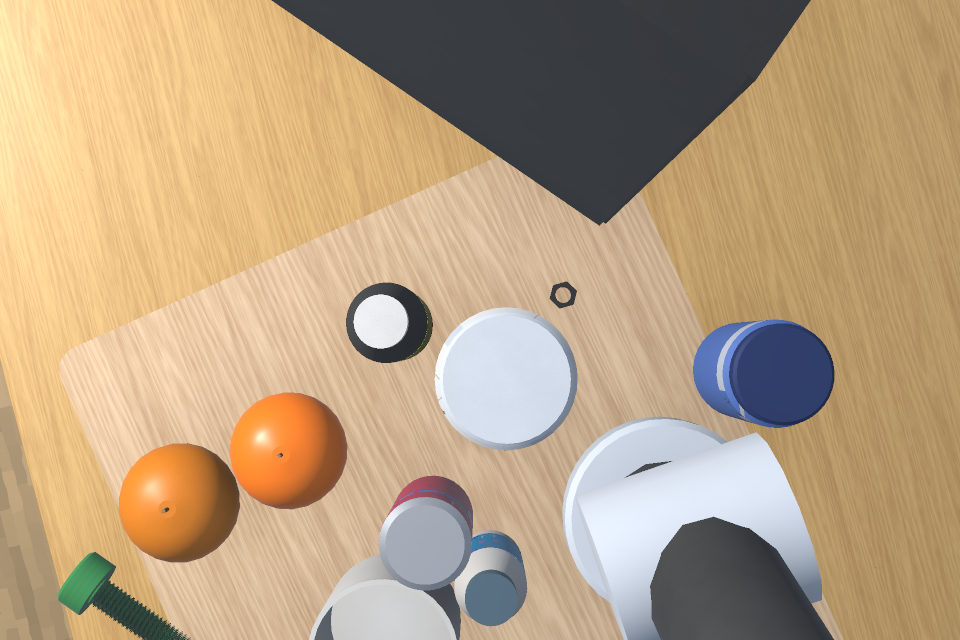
The bottle @ column 492, row 579 is at a depth of 773 mm.
The distance from the camera to the jar @ column 506, row 378 is 803 mm.
Pixel column 318, row 414 is at a depth of 852 mm.
Measured from the camera, the closer of pixel column 774, row 485 and pixel column 646, row 445 is pixel column 774, row 485.
